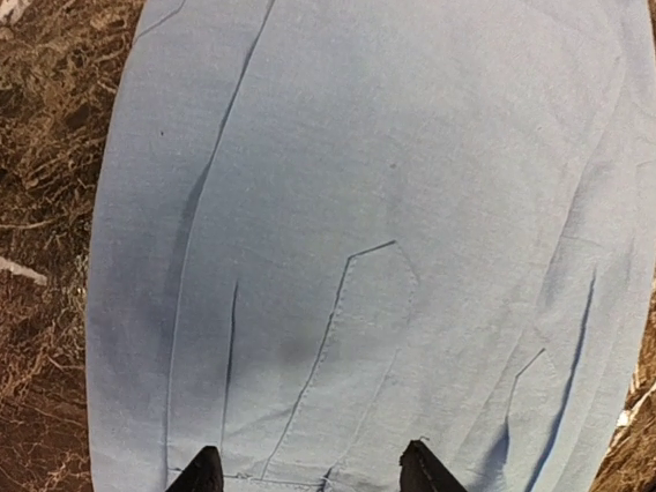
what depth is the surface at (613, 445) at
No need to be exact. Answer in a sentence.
Judging by eye, the surface at (613, 445) is 186 mm from the camera.
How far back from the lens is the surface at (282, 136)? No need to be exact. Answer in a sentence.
The camera sees the surface at (282, 136) at a depth of 135 mm.
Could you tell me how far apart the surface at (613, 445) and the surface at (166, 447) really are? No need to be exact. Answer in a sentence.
The vector from the surface at (613, 445) to the surface at (166, 447) has a length of 258 mm.
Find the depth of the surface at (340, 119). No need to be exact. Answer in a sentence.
The surface at (340, 119) sits 138 mm from the camera.
